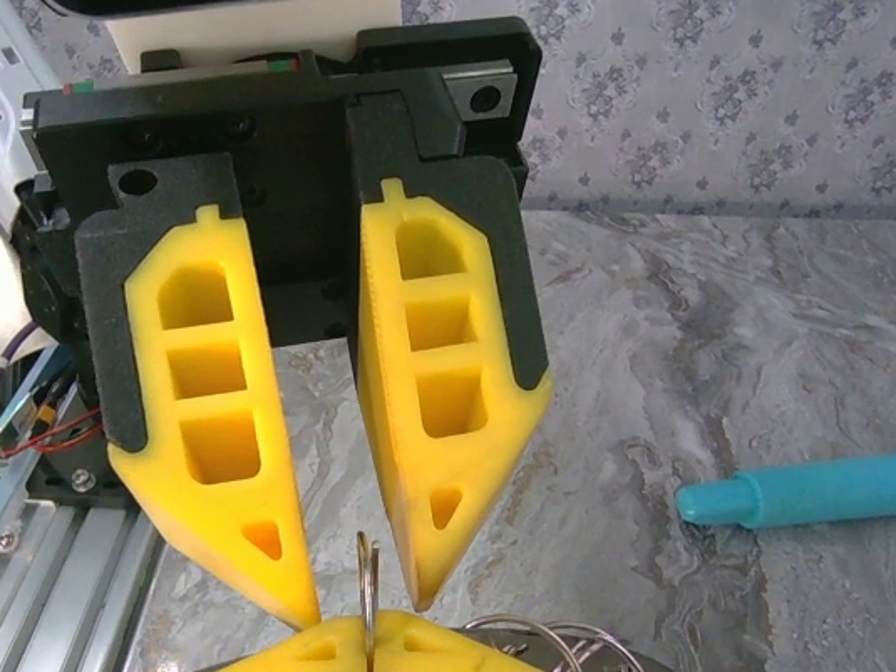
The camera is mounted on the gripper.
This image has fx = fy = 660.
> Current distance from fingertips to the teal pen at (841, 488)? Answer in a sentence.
The distance from the fingertips to the teal pen at (841, 488) is 0.359 meters.
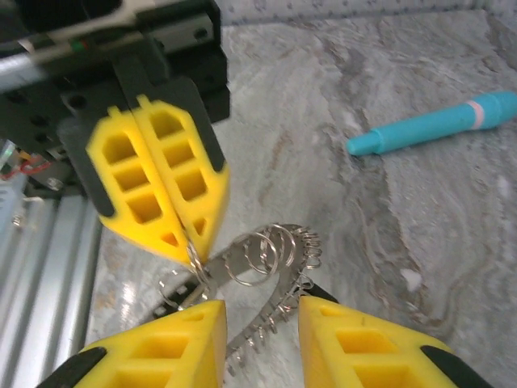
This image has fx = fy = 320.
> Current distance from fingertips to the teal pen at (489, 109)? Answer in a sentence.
The distance from the fingertips to the teal pen at (489, 109) is 0.432 meters.
